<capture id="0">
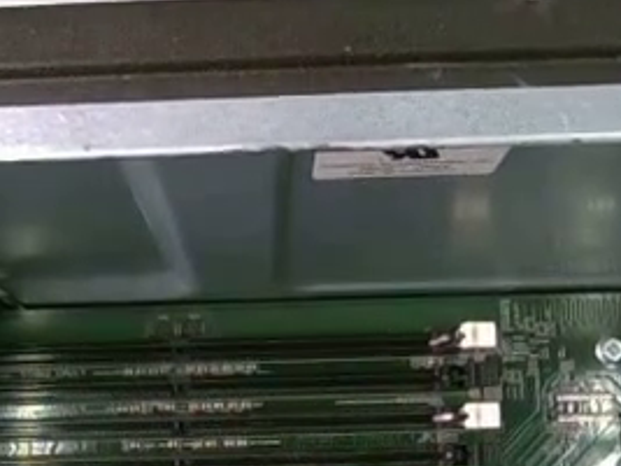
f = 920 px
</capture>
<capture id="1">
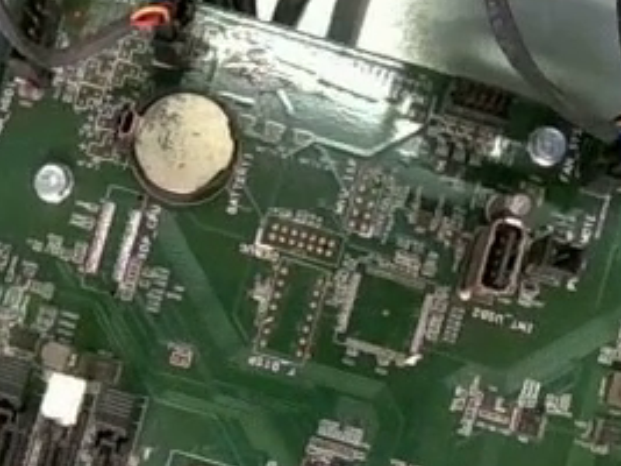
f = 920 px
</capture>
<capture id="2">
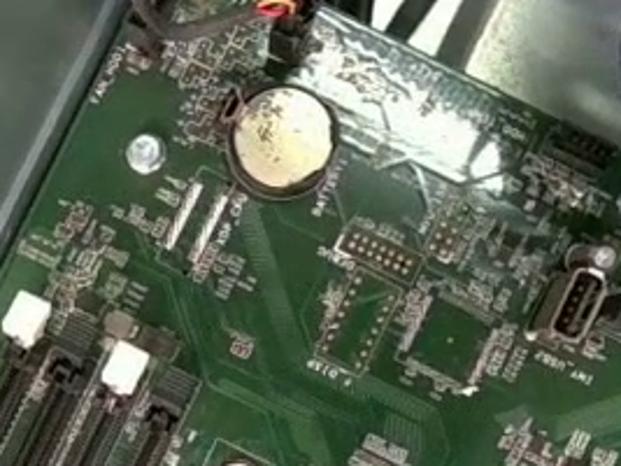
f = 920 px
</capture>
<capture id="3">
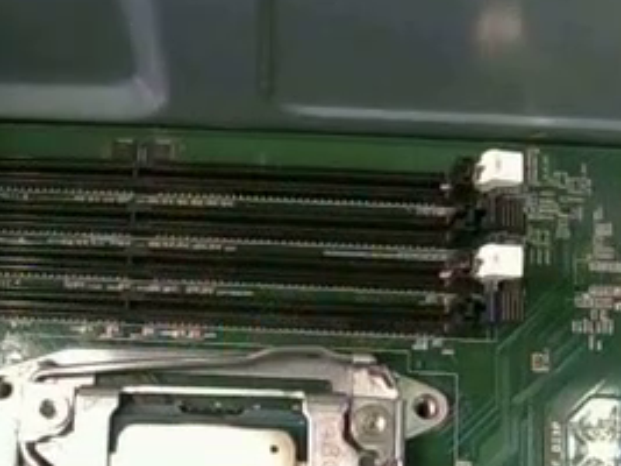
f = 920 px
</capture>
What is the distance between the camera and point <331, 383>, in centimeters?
20.0 cm or so.
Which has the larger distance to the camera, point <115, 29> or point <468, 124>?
Point <468, 124>.
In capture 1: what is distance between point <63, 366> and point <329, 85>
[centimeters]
Around 7.9 cm.
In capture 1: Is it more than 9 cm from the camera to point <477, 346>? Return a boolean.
true
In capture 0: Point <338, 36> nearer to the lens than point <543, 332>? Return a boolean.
true
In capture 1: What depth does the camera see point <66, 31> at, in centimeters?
I'd say 19.3 cm.
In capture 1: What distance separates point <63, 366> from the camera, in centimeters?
18.0 cm from the camera.
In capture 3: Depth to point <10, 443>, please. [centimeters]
19.5 cm from the camera.
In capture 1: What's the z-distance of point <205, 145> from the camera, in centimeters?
It's about 18.5 cm away.
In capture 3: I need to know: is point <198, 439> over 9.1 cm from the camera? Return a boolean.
true
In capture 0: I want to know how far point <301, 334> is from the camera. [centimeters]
Depth: 25.2 cm.
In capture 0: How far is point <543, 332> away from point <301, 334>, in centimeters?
The distance is about 6.6 cm.
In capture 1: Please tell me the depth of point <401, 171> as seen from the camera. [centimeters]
About 19.3 cm.
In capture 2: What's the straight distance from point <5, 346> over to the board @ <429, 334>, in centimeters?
Around 8.5 cm, point to point.
